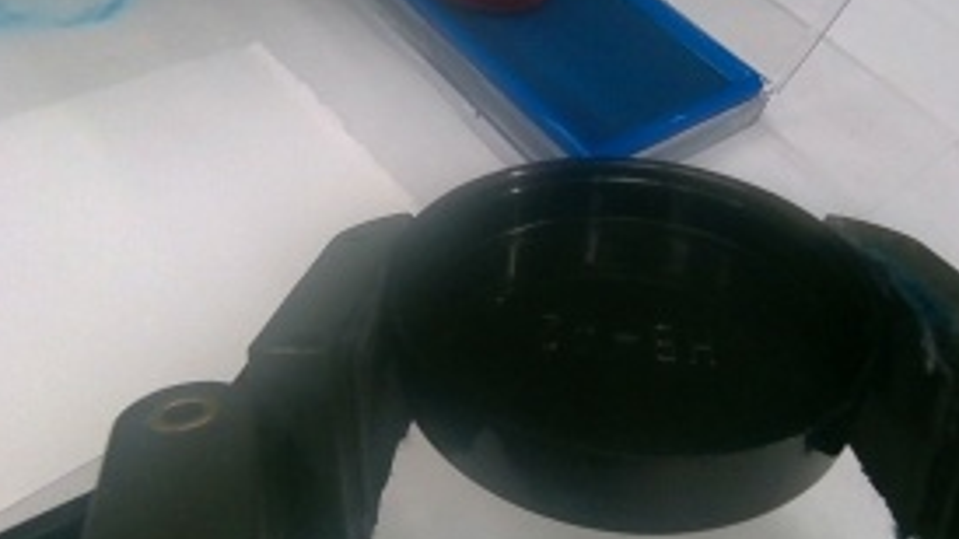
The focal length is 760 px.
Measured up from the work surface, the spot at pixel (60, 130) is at 0 cm.
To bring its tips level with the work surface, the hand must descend 7 cm.
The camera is 16 cm above the work surface.
